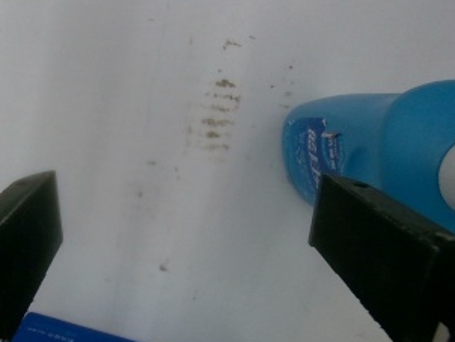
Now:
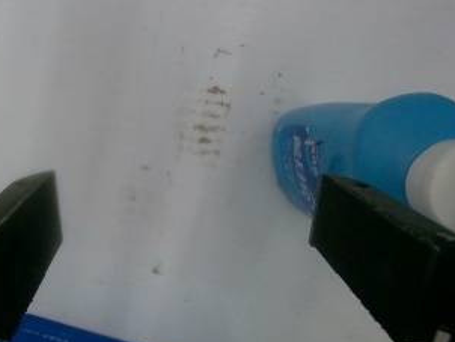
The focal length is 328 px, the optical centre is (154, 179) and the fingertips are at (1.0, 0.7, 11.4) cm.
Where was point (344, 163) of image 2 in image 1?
[367, 155]
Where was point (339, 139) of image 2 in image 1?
[362, 130]
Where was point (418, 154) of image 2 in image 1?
[452, 144]
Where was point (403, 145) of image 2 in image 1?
[435, 135]
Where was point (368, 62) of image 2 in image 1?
[382, 54]
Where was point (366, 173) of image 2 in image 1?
[393, 165]
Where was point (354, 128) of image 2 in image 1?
[379, 119]
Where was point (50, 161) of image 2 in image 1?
[51, 159]
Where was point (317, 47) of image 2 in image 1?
[329, 38]
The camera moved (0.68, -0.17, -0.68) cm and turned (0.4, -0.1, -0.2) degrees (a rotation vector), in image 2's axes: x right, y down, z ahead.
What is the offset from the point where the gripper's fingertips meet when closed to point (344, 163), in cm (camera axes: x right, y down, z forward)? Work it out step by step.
In image 1: (367, 155)
Lens distortion: small
With the camera's turn undone = (367, 155) rotated by (-0.4, 0.1, 0.2) degrees = (368, 158)
Parallax in x = 368 - 344 = 24 px
Pixels from centre = 368 - 154 = 214 px
Depth = (focal length · move right - pixels from centre · move ahead) / parallax = (328 · 0.68 - 214 · (-0.68)) / 24 = (223.04 - (-145.52)) / 24 = 368.56 / 24 = 15.4 cm
Right of the camera = (x - centre x) · depth / focal length = (344 - 154) · 15.4 / 328 = 8.9 cm
Down from the camera = (y - centre y) · depth / focal length = (163 - 179) · 15.4 / 328 = -0.8 cm
Offset = (right, down, depth) - fingertips = (8.9, -0.8, 15.4) - (1.0, 0.7, 11.4) = (7.9, -1.5, 4.0) cm
Would closing now pinch that exact spot? no
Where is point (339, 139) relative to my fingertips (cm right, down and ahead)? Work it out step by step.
In image 1: (362, 130)
Lens distortion: small
With the camera's turn undone = (362, 130) rotated by (-0.4, 0.1, 0.2) degrees = (363, 133)
Parallax in x = 363 - 339 = 24 px
Pixels from centre = 363 - 154 = 209 px
Depth = (focal length · move right - pixels from centre · move ahead) / parallax = (328 · 0.68 - 209 · (-0.68)) / 24 = (223.04 - (-142.12)) / 24 = 365.16 / 24 = 15.2 cm
Right of the camera = (x - centre x) · depth / focal length = (339 - 154) · 15.2 / 328 = 8.6 cm
Down from the camera = (y - centre y) · depth / focal length = (139 - 179) · 15.2 / 328 = -1.9 cm
Offset = (right, down, depth) - fingertips = (8.6, -1.9, 15.2) - (1.0, 0.7, 11.4) = (7.6, -2.6, 3.8) cm
Would closing now pinch that exact spot? no
